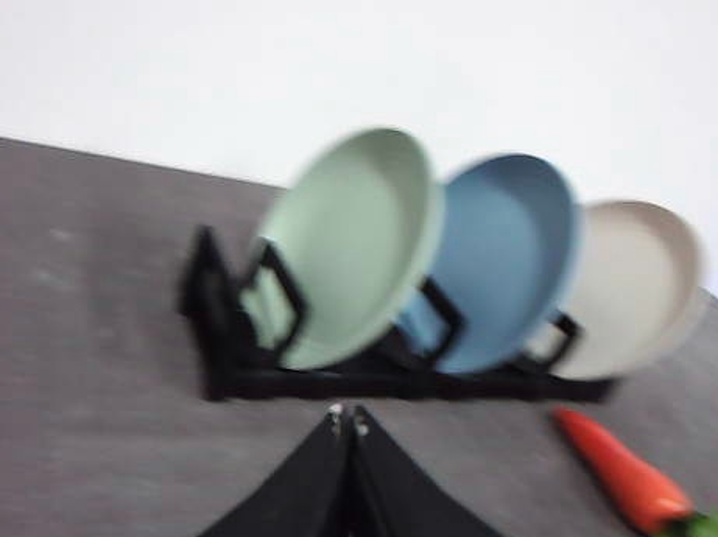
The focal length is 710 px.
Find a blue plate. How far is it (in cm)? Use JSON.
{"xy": [508, 254], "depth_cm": 60.5}
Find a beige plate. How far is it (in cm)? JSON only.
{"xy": [636, 287], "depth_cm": 67.4}
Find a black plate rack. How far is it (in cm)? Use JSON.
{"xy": [304, 374], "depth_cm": 52.6}
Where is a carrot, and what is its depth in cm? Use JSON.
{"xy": [623, 473], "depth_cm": 54.2}
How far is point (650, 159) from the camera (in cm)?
111.3
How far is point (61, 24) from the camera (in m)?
0.702
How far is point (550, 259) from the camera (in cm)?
55.8
